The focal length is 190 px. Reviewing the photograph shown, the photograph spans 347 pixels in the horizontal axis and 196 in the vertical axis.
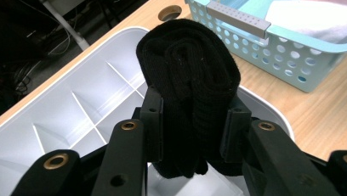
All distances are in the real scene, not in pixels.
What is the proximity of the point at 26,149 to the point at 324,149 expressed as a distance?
0.35 metres

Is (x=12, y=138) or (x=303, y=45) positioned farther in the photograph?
(x=12, y=138)

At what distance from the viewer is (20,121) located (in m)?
0.22

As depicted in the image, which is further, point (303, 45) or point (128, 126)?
point (303, 45)

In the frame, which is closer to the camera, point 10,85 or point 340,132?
point 340,132

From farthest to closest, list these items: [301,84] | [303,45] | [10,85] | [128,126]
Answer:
1. [10,85]
2. [301,84]
3. [303,45]
4. [128,126]

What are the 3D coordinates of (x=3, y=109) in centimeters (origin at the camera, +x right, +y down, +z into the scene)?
(-123.4, 8.7, 134.4)

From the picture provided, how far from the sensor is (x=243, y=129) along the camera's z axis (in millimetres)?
80

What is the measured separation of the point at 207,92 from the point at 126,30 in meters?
0.20

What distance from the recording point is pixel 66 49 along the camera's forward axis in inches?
66.34

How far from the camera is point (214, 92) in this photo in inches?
3.25

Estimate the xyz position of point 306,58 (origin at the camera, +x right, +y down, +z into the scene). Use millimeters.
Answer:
(127, -38, 175)

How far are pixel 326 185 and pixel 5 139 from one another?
11.94 inches

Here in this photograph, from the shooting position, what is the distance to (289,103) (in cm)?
21.3

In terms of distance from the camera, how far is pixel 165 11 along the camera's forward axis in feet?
1.23

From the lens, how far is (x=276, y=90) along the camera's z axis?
0.23m

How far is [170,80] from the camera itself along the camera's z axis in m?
0.09

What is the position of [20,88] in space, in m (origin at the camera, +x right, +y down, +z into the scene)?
(-1.300, -0.079, 1.562)

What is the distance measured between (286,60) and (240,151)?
159 mm

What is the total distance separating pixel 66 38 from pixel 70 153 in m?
2.08

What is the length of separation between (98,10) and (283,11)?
6.381ft

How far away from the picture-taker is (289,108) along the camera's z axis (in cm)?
21.0

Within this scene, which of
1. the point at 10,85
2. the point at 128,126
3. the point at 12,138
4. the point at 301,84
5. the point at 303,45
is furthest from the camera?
the point at 10,85
